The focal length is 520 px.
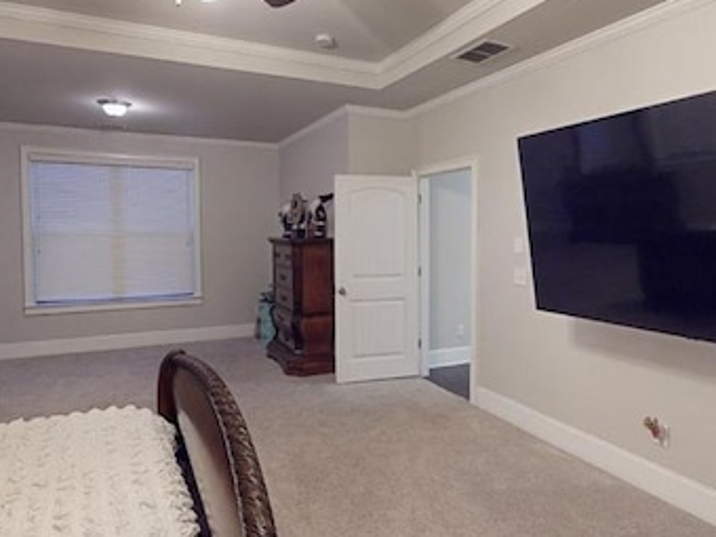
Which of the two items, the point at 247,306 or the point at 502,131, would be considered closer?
the point at 502,131

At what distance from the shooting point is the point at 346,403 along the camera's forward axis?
13.8ft

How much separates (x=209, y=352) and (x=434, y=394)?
2.72m

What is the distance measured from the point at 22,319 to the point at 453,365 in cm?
473

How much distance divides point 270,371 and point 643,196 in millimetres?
3726

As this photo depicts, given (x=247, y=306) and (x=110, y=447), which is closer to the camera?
(x=110, y=447)

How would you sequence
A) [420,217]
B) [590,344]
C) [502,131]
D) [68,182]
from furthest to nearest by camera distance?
[68,182] → [420,217] → [502,131] → [590,344]

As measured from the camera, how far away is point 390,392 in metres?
4.48

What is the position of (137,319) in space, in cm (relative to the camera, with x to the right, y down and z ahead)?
(-262, 59, 624)

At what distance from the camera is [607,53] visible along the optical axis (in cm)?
289

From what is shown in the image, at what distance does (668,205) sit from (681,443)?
121 centimetres

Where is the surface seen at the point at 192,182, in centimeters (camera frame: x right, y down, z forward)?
(-204, -108, 639)

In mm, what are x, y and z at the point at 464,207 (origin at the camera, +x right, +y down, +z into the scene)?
(1139, -658, 5503)

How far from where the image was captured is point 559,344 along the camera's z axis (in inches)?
131

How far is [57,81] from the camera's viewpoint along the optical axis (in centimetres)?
388

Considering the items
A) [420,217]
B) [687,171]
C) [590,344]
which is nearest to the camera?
[687,171]

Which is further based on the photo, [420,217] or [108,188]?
[108,188]

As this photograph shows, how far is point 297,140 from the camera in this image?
6.04 metres

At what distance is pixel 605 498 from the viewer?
8.96ft

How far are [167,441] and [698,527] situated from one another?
2.41 meters

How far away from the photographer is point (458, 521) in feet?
8.31

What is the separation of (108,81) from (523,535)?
3987 millimetres

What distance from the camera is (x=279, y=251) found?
5.53 meters
